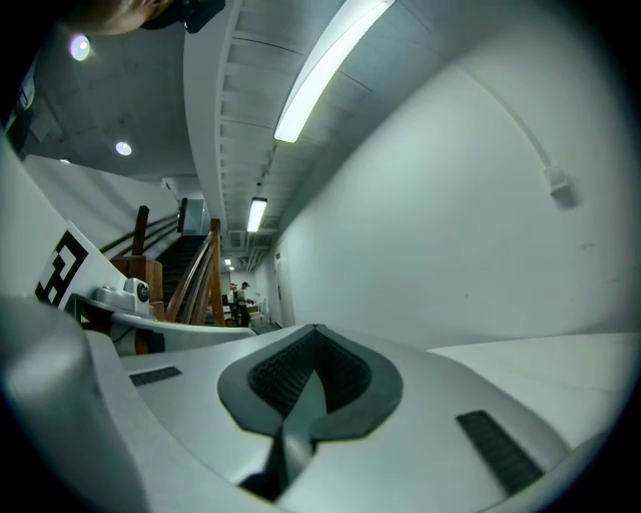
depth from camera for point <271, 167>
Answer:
1.701m
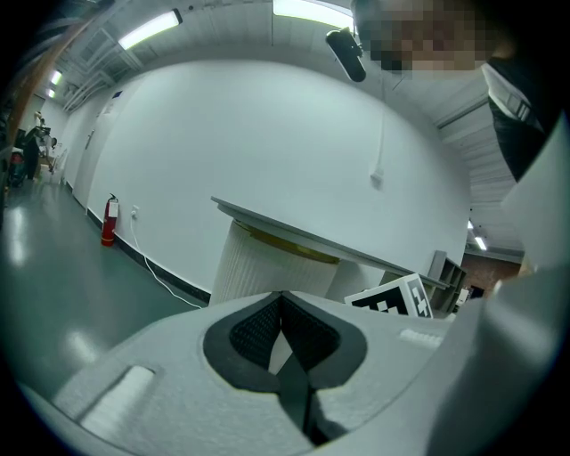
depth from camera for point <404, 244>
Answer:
0.868m
